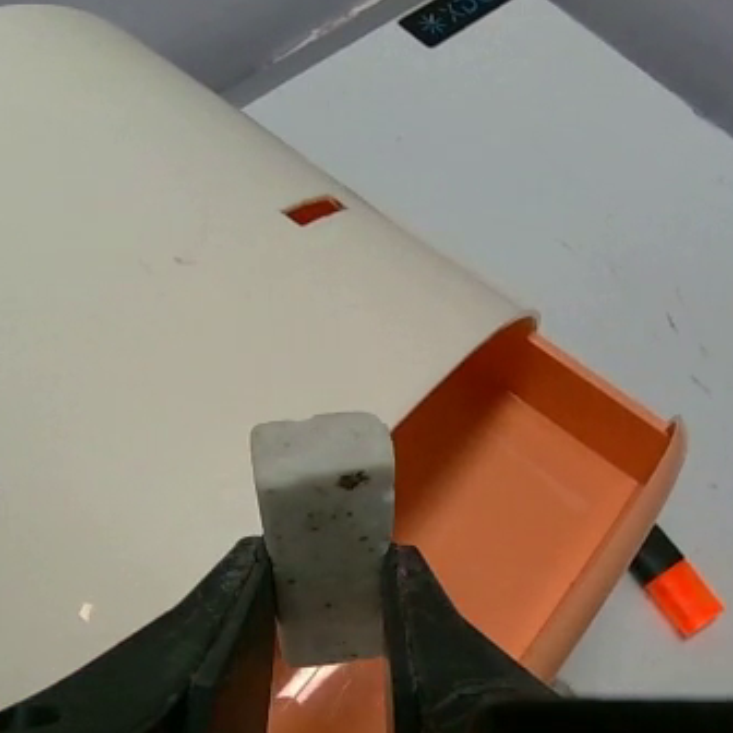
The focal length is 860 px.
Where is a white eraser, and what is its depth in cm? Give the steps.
Location: (321, 470)
Edges: (266, 547), (391, 529)
Size in the image = √((391 − 266)² + (547 − 529)²) = 126 px
True size ≈ 1.9 cm
Distance = focal length × true size / size in the image = 860 × 1.9 / 126 = 13.0 cm
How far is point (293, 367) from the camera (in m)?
0.184
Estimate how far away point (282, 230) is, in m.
0.206
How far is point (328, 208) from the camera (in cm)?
22.1
